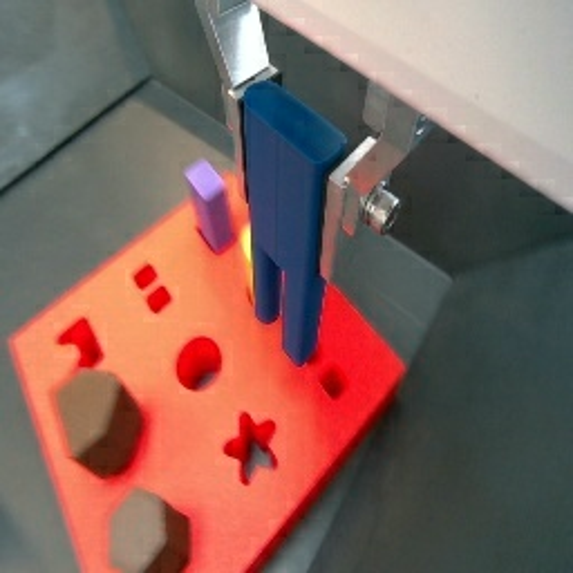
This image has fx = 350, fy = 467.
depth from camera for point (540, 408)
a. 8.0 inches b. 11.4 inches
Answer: a
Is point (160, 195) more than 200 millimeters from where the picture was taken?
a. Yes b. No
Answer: a
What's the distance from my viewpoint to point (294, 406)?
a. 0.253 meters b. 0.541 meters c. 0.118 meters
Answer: a
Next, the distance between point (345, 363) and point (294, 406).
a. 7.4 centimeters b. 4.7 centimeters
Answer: b
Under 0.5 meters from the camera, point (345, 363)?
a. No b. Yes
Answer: b
